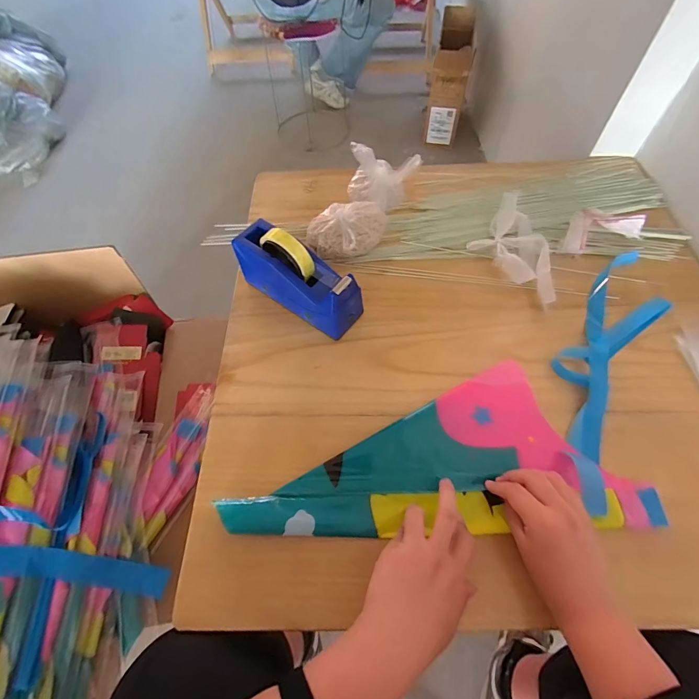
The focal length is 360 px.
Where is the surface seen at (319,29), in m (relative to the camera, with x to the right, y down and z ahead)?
(-0.115, -1.198, 1.359)

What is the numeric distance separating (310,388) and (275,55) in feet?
5.385

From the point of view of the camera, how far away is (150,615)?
0.579m

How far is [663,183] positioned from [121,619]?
1.223 meters

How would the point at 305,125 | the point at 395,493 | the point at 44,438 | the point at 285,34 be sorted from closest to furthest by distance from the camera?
1. the point at 395,493
2. the point at 44,438
3. the point at 285,34
4. the point at 305,125

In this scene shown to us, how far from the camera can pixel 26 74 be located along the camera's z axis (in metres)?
1.725

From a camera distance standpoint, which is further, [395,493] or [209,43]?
[209,43]

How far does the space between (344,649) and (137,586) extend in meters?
0.453

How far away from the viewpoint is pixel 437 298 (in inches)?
23.77

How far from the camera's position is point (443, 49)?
4.701ft

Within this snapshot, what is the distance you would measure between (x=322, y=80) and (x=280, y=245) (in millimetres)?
1697

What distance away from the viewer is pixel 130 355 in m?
0.811

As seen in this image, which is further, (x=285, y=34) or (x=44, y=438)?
(x=285, y=34)

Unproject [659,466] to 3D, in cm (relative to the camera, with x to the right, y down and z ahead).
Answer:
(38.2, 14.4, 45.0)

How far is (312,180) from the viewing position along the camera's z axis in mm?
748

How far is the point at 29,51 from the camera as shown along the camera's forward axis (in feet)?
6.220

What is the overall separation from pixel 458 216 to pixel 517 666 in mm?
818

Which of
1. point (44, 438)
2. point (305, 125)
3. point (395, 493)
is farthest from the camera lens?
point (305, 125)

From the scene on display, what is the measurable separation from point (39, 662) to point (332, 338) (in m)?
0.625

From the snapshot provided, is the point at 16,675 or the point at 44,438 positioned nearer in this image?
the point at 16,675

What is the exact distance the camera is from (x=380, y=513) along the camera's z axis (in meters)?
0.438

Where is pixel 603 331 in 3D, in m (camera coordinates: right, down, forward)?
(0.389, -0.028, 0.558)

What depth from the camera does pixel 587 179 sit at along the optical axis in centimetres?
71.0
